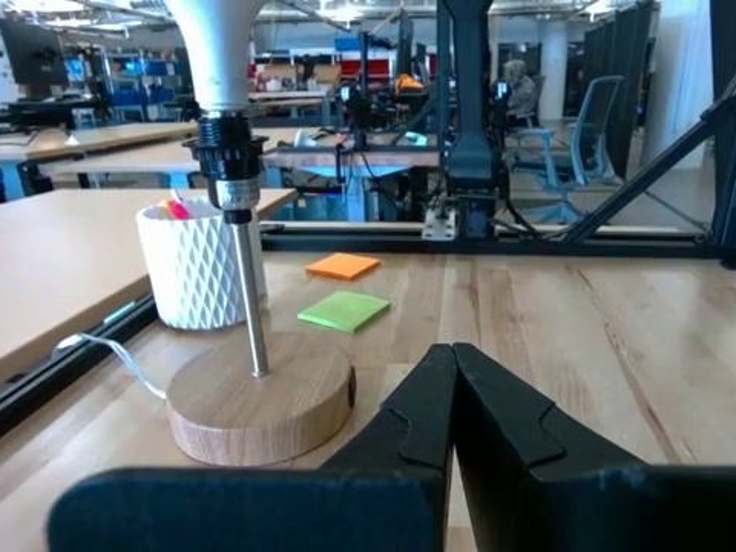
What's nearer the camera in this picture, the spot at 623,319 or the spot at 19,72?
The spot at 623,319 is nearer.
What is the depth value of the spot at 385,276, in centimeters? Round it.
66 centimetres, roughly.
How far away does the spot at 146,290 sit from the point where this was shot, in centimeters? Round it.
The spot at 146,290 sits about 77 centimetres away.
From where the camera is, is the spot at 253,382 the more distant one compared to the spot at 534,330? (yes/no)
no
